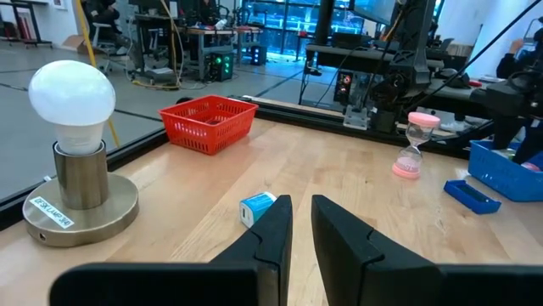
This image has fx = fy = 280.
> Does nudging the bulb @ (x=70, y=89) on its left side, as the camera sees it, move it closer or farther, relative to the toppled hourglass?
closer
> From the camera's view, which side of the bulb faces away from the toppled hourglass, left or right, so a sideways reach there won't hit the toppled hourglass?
left
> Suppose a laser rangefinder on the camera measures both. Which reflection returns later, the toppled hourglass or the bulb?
the toppled hourglass
